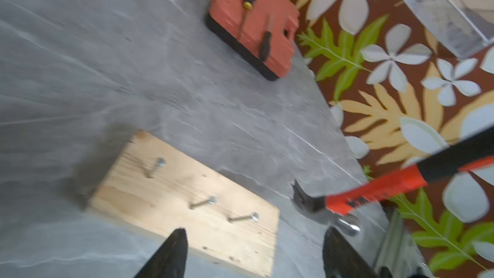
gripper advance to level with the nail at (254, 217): 4.5 inches
